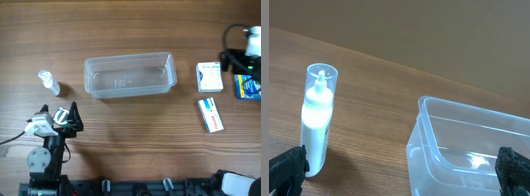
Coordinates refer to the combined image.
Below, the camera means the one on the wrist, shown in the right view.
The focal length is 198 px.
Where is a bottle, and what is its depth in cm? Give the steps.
Pixel: (318, 123)
Edge pixels: (301, 118), (330, 122)
Apparent span = sqrt((330 - 301)**2 + (122 - 118)**2) = 29 px
Actual span ~ 2.9 cm
Depth = focal length * actual span / apparent span = 198 * 2.9 / 29 = 19.8 cm
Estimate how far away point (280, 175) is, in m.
0.075
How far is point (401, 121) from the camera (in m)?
0.387
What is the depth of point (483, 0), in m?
0.522
